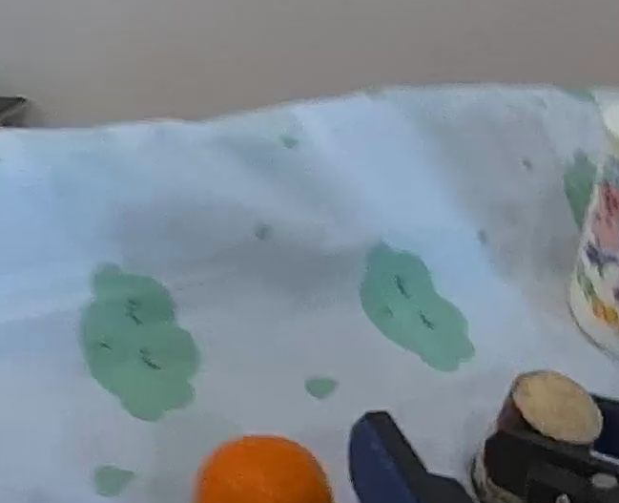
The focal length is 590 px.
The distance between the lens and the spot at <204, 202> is 247 mm.
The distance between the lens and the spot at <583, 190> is 322 mm.
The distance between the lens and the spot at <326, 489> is 140 mm.
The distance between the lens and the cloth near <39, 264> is 218 mm.
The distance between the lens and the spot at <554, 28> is 1039 mm.
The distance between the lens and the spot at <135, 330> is 224 mm.
